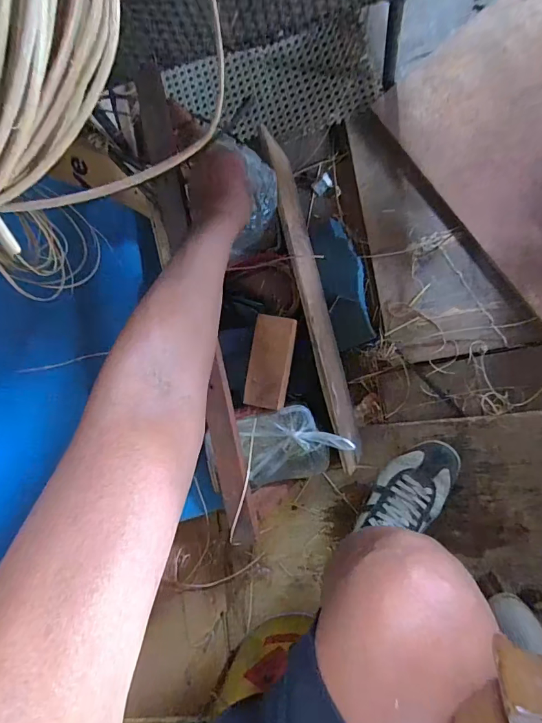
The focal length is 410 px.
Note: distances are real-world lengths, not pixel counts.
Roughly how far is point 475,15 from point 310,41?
26.6 cm

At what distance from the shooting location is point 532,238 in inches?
24.93

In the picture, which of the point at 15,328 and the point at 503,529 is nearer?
the point at 15,328

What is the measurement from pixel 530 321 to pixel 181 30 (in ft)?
2.075

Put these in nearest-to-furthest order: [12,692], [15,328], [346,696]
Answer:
[12,692]
[346,696]
[15,328]

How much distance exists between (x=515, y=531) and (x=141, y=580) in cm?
65.8

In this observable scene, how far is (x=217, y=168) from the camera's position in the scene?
521mm

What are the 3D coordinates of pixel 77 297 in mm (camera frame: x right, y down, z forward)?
(-288, -95, 606)

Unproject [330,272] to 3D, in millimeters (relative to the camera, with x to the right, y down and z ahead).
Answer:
(100, -149, 684)

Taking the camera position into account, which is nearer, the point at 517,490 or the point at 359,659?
the point at 359,659

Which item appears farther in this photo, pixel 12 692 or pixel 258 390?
pixel 258 390

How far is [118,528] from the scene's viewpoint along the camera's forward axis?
18.7 cm

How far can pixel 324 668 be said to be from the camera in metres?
0.250

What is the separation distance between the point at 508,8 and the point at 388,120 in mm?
228

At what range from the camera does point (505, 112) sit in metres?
0.627

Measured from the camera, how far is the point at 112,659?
0.516 feet

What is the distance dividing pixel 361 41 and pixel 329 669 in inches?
34.08

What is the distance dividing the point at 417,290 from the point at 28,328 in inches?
23.38

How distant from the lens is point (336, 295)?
68.6 cm

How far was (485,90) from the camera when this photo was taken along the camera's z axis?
2.099ft

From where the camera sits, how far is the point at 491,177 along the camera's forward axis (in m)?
0.642

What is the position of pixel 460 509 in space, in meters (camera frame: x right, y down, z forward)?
(0.316, 0.246, 0.679)

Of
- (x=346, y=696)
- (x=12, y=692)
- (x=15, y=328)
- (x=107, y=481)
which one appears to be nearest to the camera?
(x=12, y=692)
